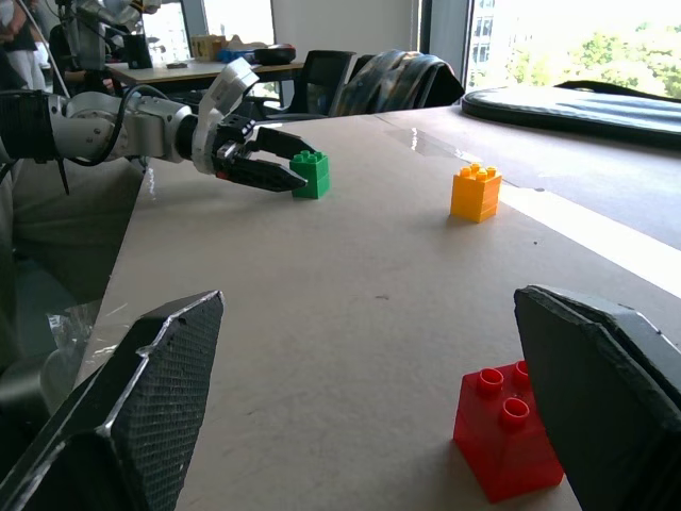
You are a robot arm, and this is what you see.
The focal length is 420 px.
**Question:** Find the distance between the spot at (647, 279) and the camera. Use mm.
**Answer:** 270 mm.

**Question:** What's the distance to the spot at (252, 237) from the camera position? Use mm.
**Answer:** 357 mm.

**Question:** Tell me the distance from the viewpoint to the spot at (435, 191). Use mm.
**Answer:** 428 mm.

